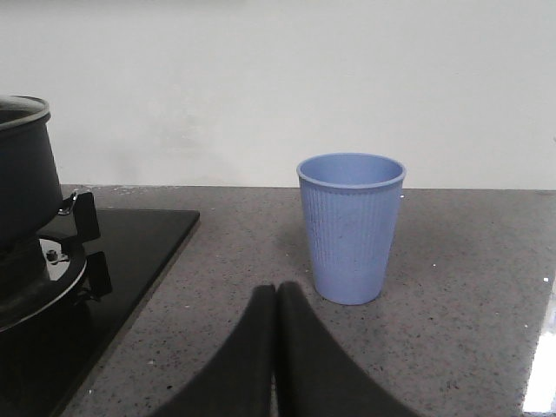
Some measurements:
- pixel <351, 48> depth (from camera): 515 millimetres
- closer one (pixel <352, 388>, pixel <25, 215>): pixel <352, 388>
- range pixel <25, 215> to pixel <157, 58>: 292 millimetres
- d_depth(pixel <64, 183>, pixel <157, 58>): 83 millimetres
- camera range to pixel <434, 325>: 316 millimetres
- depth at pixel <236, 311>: 339 millimetres
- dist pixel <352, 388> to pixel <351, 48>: 501 millimetres
